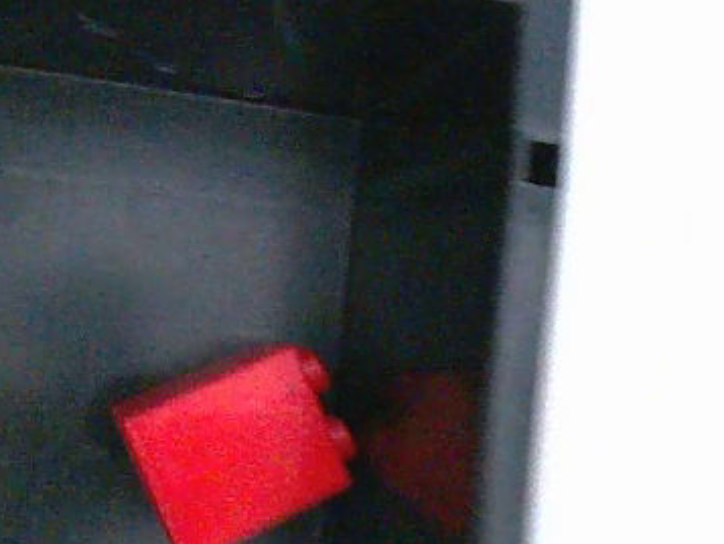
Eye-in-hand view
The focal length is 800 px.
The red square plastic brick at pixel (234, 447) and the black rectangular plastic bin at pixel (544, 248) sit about 71 mm from each other.
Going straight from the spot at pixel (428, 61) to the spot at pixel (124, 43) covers 60 mm.
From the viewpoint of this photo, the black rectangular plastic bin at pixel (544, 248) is 132 mm away.
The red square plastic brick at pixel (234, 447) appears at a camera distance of 156 mm.
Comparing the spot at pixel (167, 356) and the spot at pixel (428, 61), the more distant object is the spot at pixel (167, 356).
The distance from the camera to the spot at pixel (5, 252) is 174 mm.
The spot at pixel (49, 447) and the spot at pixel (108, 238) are 50 mm apart.
